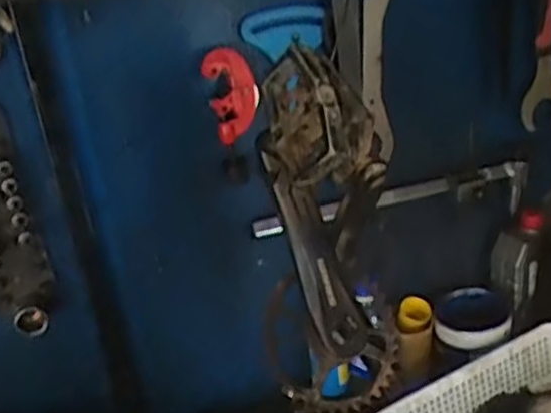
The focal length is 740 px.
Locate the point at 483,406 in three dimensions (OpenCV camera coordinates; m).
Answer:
(0.255, 0.246, 0.895)

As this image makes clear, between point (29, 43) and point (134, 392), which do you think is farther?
point (134, 392)

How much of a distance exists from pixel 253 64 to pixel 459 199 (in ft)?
1.083

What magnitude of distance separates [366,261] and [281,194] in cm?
39.5

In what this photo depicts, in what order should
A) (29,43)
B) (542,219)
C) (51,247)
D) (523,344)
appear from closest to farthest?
1. (29,43)
2. (51,247)
3. (523,344)
4. (542,219)

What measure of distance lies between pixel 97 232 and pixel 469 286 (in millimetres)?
494

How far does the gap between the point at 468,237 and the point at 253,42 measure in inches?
15.81

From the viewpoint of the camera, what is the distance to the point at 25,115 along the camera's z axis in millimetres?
765

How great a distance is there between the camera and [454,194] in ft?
3.141

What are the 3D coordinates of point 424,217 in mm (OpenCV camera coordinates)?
(196, 14, 967)

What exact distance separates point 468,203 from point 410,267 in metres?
0.124

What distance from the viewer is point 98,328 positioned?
0.863 metres

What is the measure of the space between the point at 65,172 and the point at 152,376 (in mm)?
271

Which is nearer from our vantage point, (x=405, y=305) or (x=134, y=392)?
(x=134, y=392)

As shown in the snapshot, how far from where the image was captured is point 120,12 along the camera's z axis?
2.478 feet

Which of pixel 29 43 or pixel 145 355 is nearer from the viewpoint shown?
pixel 29 43

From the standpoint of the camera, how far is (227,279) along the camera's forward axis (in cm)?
90.5

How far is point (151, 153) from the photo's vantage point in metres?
0.814

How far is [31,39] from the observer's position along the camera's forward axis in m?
0.739

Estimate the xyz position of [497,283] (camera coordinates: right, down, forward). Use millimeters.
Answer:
(317, 110, 1041)

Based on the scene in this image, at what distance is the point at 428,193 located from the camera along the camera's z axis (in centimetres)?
96.9

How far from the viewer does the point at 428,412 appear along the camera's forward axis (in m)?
0.856

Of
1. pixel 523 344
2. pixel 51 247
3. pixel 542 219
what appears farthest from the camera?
pixel 542 219
